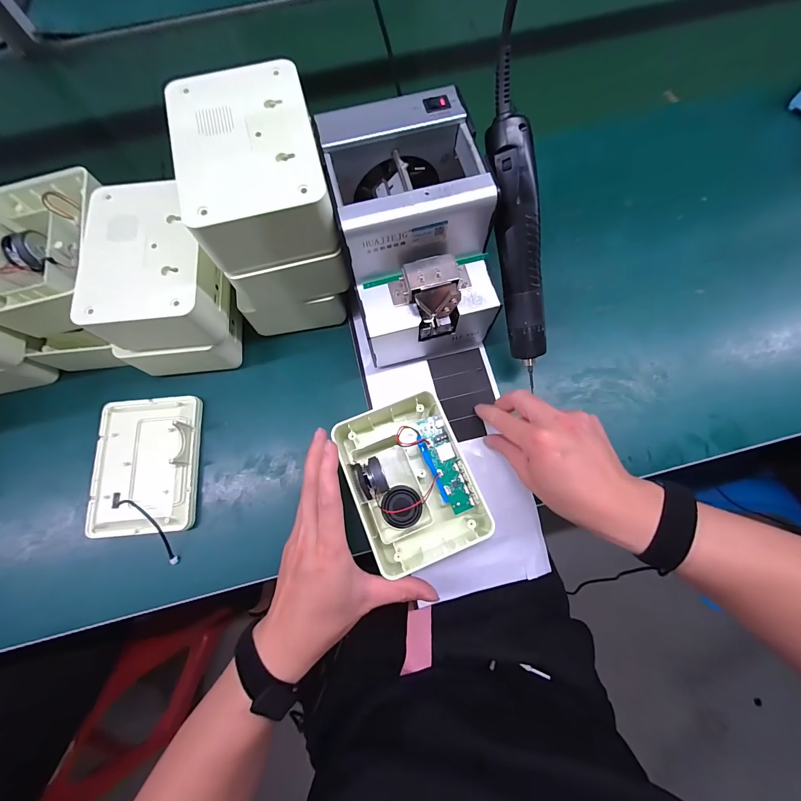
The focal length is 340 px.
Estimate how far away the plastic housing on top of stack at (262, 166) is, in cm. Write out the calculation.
Edges: (227, 69), (267, 268)
Physical span: about 16.3 cm
Apparent span = sqrt((267 - 227)^2 + (268 - 69)^2) = 203 px
Distance from the camera = focal length * physical span / apparent span = 340 * 16.3 / 203 = 27.3 cm
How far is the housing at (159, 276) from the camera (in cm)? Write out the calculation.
Edges: (149, 182), (149, 351)
Physical span: about 15.6 cm
Apparent span = 351 - 182 = 169 px
Distance from the camera = focal length * physical span / apparent span = 340 * 15.6 / 169 = 31.4 cm
